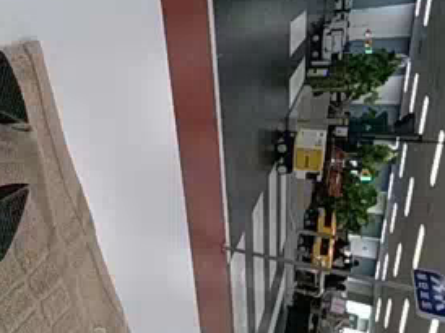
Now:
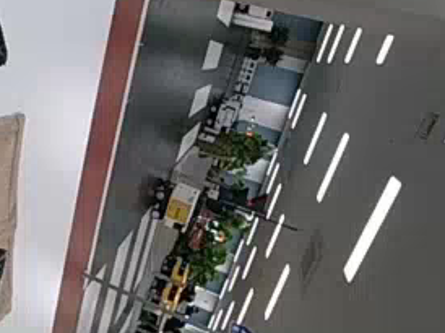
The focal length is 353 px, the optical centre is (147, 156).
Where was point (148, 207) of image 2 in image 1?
[272, 163]
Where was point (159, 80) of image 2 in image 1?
[245, 24]
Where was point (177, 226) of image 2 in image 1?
[311, 176]
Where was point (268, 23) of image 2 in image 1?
out of view
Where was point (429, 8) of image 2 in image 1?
out of view
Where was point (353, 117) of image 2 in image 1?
out of view
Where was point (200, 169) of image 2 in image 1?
[319, 109]
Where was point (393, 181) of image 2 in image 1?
out of view
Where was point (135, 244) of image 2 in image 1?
[269, 206]
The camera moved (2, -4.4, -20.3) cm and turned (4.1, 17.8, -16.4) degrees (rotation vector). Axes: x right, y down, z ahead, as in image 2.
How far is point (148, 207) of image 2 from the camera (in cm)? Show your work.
In image 1: (272, 163)
Lens distortion: small
Corrected for the turn = (272, 163) rotated by (-4.1, -17.8, 16.4) degrees = (149, 205)
Parallax in y = 205 − 207 = -2 px, too small to triangulate
Depth ≈ 595.2 cm
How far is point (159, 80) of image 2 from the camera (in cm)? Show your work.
In image 1: (245, 24)
Lens distortion: small
Corrected for the turn = (245, 24) rotated by (-4.1, -17.8, 16.4) degrees = (161, 73)
Parallax in y = 73 − 80 = -7 px, too small to triangulate
Depth ≈ 421.0 cm
